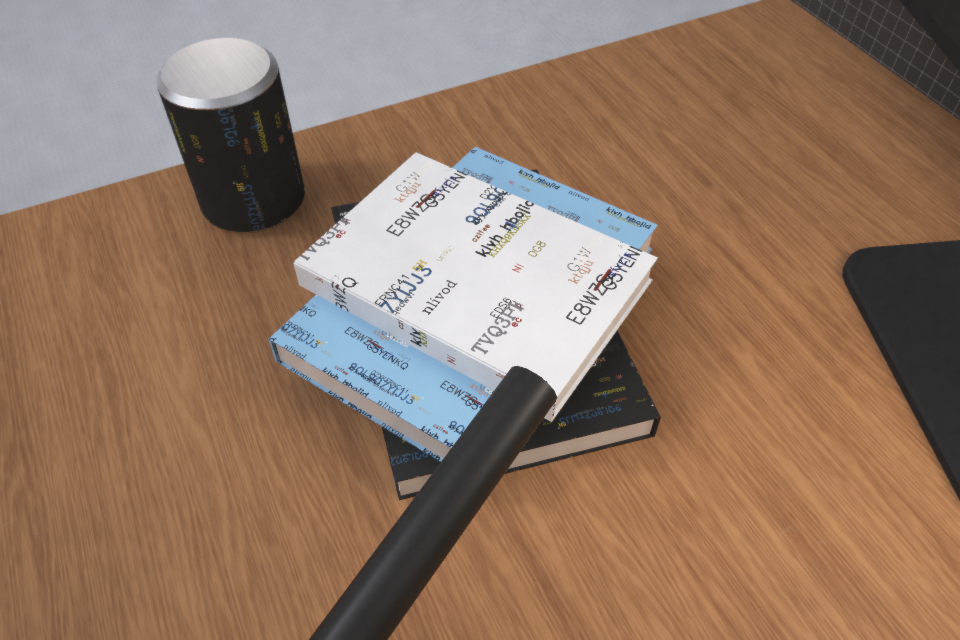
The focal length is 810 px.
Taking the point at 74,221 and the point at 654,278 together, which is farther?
the point at 74,221

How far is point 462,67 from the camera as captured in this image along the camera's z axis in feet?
6.390

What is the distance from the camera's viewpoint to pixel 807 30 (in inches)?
28.81

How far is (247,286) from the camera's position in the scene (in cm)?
53.4

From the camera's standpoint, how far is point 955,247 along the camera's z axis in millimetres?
543

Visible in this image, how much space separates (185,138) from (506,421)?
1.047 feet

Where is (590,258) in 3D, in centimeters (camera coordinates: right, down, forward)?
(6.3, -3.5, 46.4)

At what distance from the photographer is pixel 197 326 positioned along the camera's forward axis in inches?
20.18

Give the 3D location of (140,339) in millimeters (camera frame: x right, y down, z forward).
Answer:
(-211, 12, 506)

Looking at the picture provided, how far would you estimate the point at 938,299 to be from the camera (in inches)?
20.21

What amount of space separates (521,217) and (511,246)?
0.025m

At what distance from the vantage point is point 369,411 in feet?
1.452

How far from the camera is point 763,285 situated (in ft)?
1.754

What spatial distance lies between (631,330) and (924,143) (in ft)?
1.018

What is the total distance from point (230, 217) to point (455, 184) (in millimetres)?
161

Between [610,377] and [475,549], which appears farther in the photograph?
[610,377]

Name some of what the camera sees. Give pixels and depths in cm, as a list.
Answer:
- book (478, 276): 45.5 cm
